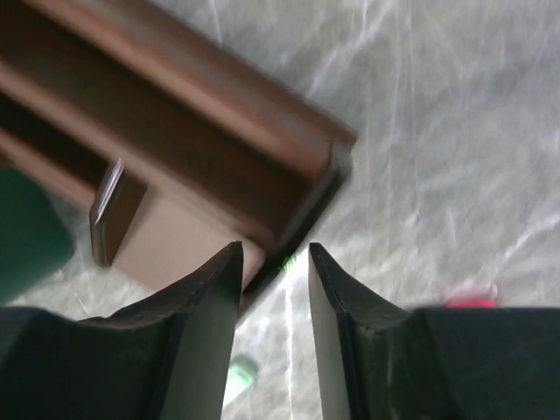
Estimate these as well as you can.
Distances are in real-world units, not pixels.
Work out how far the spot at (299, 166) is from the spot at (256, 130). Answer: 1.9 cm
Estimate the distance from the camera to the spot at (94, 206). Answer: 15.4 cm
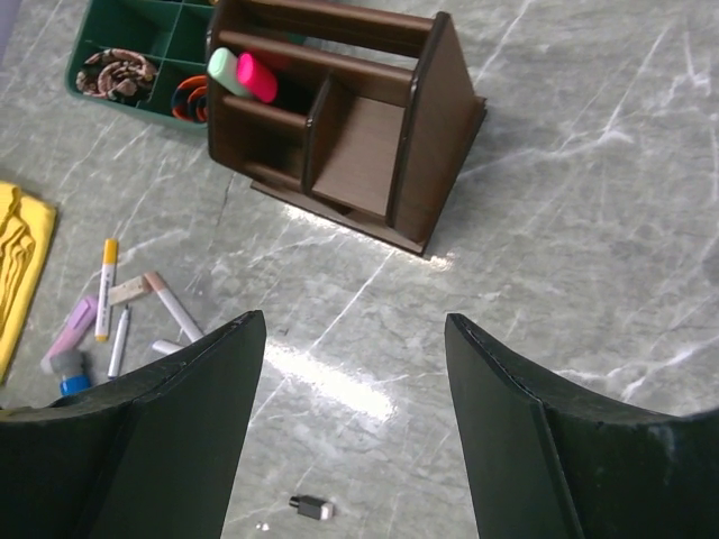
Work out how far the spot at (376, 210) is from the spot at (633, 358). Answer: 22.2 cm
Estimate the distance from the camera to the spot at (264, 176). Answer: 40.2 cm
